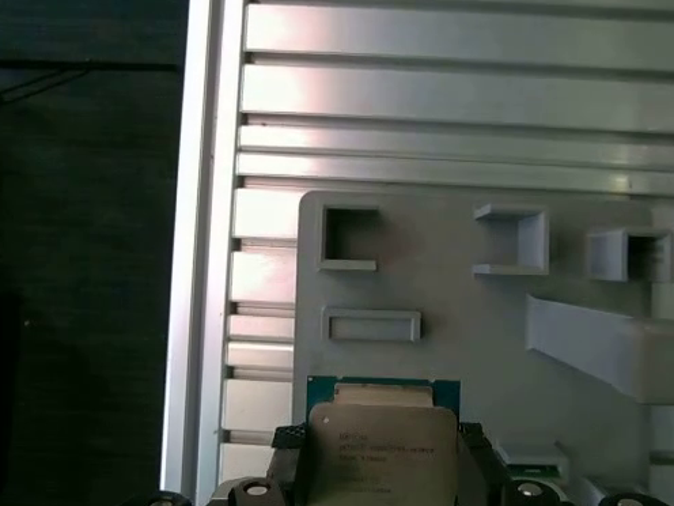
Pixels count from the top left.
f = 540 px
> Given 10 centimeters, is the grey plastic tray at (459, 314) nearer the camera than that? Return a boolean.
false
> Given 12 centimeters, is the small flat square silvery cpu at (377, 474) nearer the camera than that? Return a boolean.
false
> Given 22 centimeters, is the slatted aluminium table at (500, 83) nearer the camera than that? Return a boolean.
false
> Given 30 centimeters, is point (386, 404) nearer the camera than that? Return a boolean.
true
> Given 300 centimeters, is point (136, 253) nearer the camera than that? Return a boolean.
true
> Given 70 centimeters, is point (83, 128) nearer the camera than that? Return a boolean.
false
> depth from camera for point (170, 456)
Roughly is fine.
about 34 centimeters
